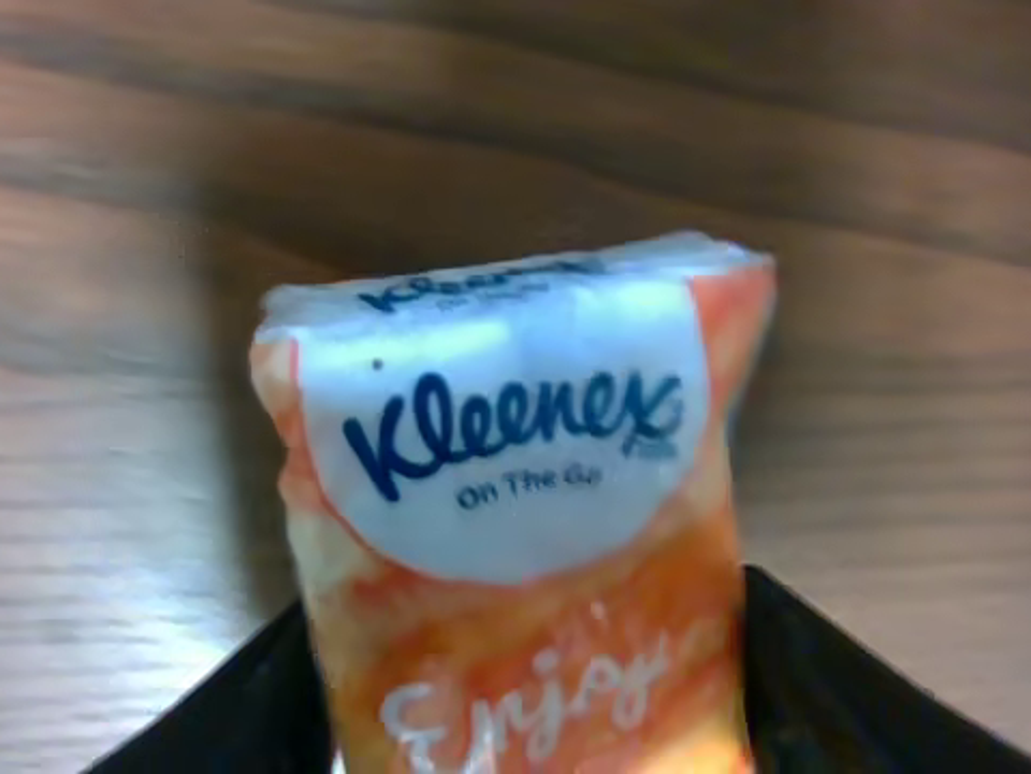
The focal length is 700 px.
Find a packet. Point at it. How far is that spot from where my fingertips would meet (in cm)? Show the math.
Where the fingertips would meet: pixel (514, 640), depth: about 9.5 cm
Packet: pixel (501, 396), depth: about 6.7 cm
Ahead = object depth - fingertip depth = 6.7 - 9.5 = -2.8 cm
Right of the fingertips: about -0.1 cm
Down from the fingertips: about -3.4 cm
Straight-line distance = sqrt(ahead^2 + right^2 + down^2) = sqrt((-2.8)^2 + (-0.1)^2 + (-3.4)^2) = 4.4 cm
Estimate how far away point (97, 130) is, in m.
0.08
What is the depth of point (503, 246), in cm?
9.1
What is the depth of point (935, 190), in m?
0.10
